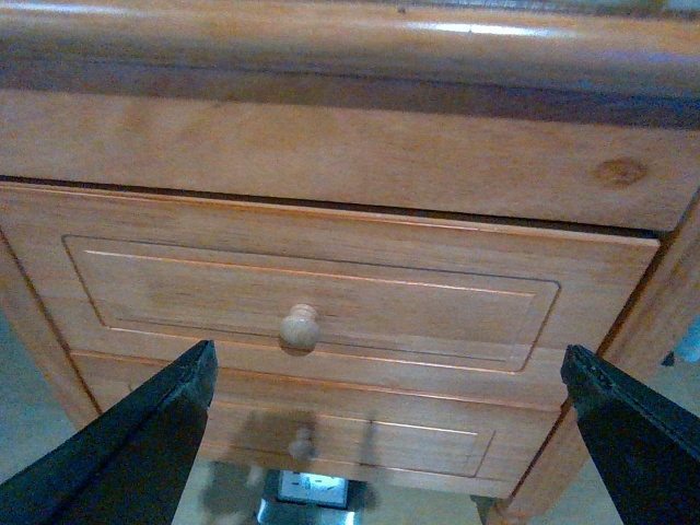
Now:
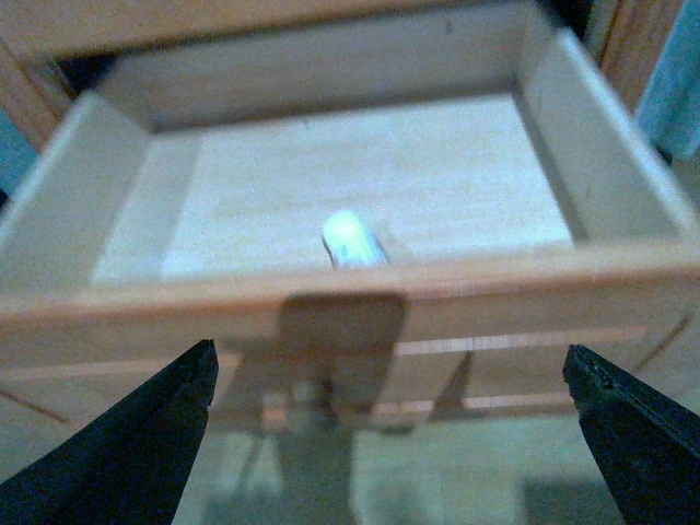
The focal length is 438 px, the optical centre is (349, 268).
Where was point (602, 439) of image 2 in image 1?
on the gripper
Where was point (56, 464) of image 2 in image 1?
on the gripper
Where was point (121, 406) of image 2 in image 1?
on the gripper
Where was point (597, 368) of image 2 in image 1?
on the gripper
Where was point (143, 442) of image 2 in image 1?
on the gripper
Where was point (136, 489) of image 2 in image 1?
on the gripper
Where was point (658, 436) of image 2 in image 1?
on the gripper
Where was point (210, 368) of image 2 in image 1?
on the gripper
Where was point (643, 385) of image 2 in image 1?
on the gripper
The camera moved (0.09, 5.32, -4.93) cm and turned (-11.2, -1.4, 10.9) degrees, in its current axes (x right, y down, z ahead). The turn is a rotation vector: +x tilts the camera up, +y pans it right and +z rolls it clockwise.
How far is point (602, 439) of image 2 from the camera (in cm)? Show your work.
Same point in image 1: it moves with the camera, so can't triangulate
Estimated depth ~ 8.7 cm
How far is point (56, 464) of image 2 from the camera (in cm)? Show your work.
Same point in image 1: it moves with the camera, so can't triangulate
Estimated depth ~ 6.3 cm
